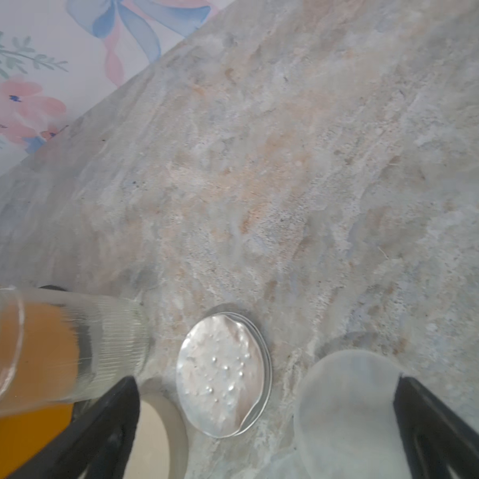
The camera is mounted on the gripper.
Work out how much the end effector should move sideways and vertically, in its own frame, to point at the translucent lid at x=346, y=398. 4.7 cm to the right / 8.0 cm down.
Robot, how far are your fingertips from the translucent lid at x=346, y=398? 10.7 cm.
